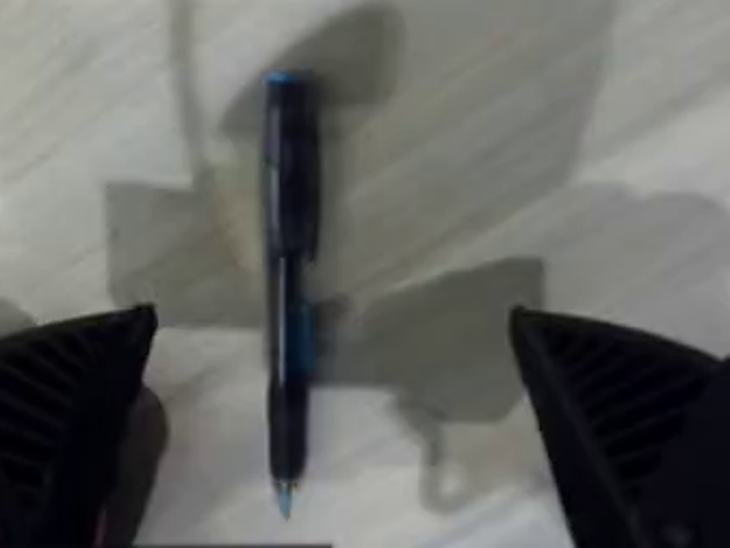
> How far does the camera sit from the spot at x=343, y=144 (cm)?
23.5 cm
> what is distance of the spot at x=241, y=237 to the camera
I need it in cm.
24.5 cm
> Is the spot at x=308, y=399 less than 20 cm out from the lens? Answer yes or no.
no
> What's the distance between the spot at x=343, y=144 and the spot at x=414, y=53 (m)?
0.033 m
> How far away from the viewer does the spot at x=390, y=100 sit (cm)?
23.1 cm
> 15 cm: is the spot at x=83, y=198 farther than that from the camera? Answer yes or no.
yes
